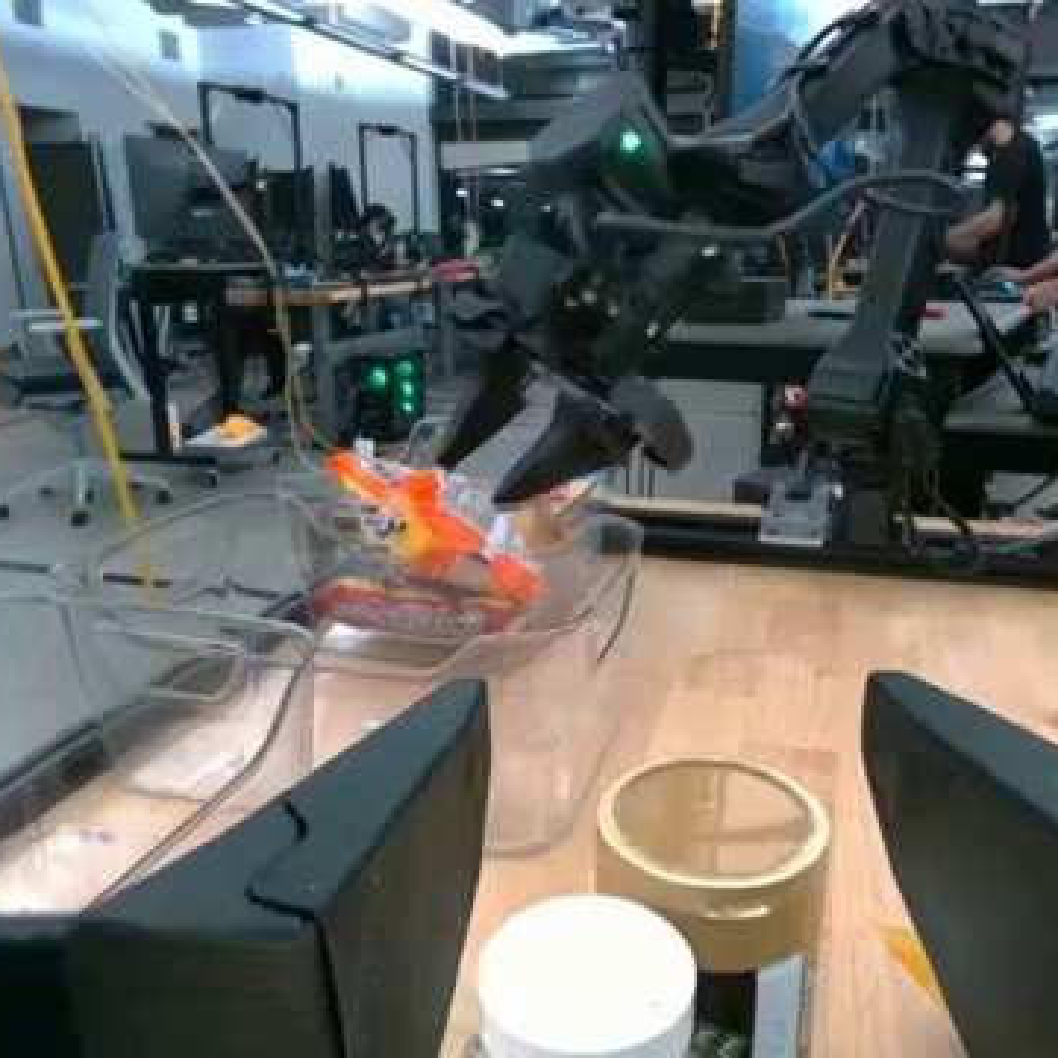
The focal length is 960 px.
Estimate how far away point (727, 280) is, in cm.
57.2
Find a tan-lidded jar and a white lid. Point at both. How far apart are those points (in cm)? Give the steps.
Tan-lidded jar: pixel (712, 824), depth ≈ 25.1 cm
White lid: pixel (589, 971), depth ≈ 19.0 cm
Offset in the image plane ≈ 3.5 cm
Depth offset = 25.1 - 19.0 = 6.1 cm
Total distance = √(offset in the image plane² + depth offset²) = √(3.5² + 6.1²) = 7.0 cm
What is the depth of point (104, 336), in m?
3.557
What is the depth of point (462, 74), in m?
4.889
